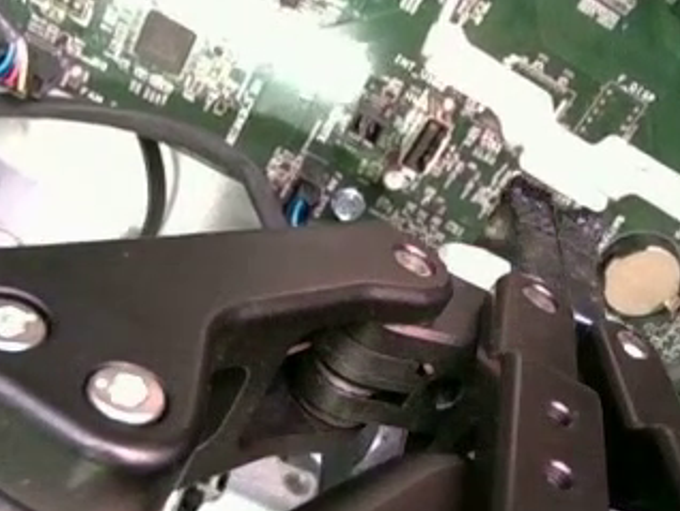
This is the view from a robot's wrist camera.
(1) Is point (593, 39) or point (24, 174) the nearer one?
1: point (593, 39)
2: point (24, 174)
Solution: 1
(2) Is point (499, 97) or point (563, 383) the nearer one?
1: point (563, 383)
2: point (499, 97)
Solution: 1
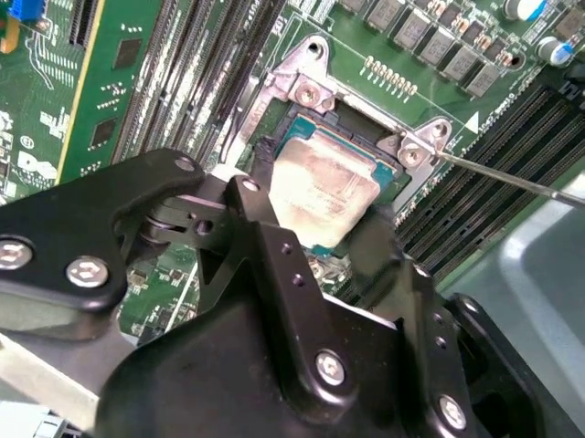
(3) Is point (520, 373) or point (196, 91) the nearer one?
1: point (196, 91)
2: point (520, 373)
Solution: 2
(4) Is point (575, 141) or point (470, 280) the nearer one?
1: point (575, 141)
2: point (470, 280)
Solution: 1
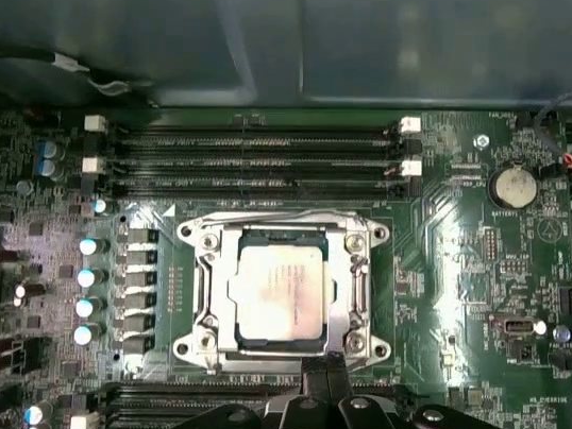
(5) Is point (347, 23) or point (6, 269) the nearer one?
1: point (6, 269)
2: point (347, 23)
Solution: 2
(6) Is point (3, 416) or point (57, 9) the nearer one?
1: point (57, 9)
2: point (3, 416)
Solution: 1
